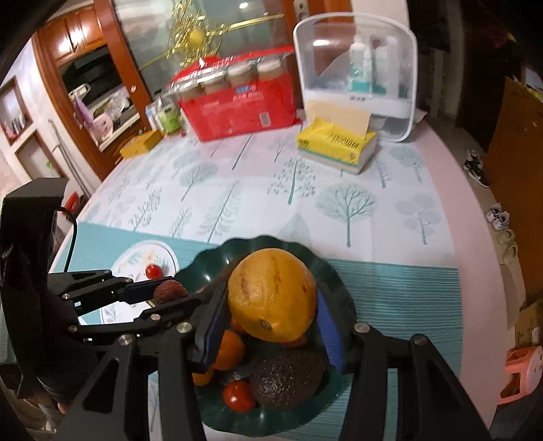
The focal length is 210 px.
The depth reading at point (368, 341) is 6.7 centimetres.
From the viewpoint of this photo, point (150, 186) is 46.8 centimetres away.
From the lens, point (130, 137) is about 130.1 centimetres away.
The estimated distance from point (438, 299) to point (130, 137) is 198.9 centimetres.
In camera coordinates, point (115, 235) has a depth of 38.5 centimetres.
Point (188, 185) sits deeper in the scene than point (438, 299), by 23.3 centimetres.
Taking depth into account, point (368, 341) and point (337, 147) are 33.0 centimetres apart.
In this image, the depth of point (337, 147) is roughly 32.5 centimetres.
